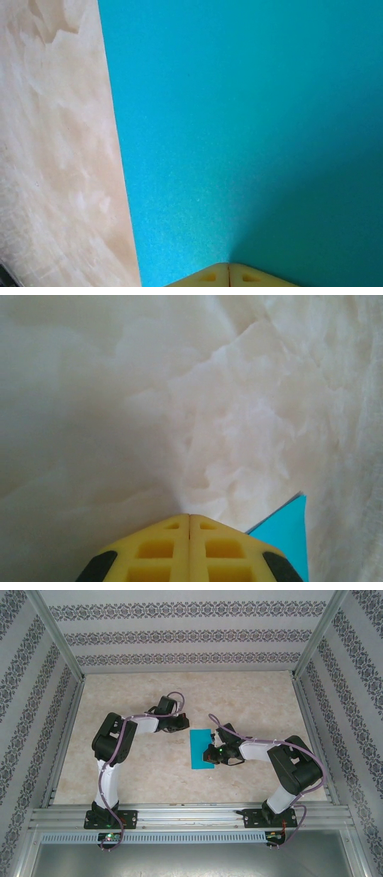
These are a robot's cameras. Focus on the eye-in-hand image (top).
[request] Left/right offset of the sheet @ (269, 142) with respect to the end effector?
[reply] Right 1.0 cm
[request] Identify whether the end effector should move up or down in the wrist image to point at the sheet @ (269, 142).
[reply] Up
